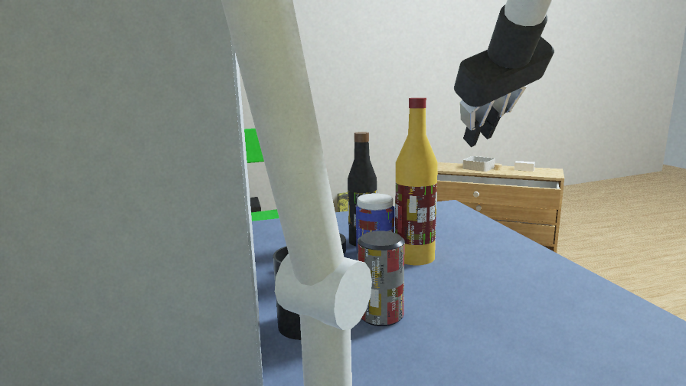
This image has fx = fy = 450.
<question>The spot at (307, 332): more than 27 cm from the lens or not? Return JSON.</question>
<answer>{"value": true}</answer>
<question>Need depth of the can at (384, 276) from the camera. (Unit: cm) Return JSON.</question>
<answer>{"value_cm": 60.7}</answer>
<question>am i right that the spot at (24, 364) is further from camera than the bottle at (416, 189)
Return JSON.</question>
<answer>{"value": false}</answer>
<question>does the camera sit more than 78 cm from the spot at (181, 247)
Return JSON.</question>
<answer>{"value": false}</answer>
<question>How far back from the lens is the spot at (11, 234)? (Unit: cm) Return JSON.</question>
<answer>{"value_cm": 41.4}</answer>
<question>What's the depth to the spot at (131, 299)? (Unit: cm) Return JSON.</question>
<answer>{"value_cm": 45.3}</answer>
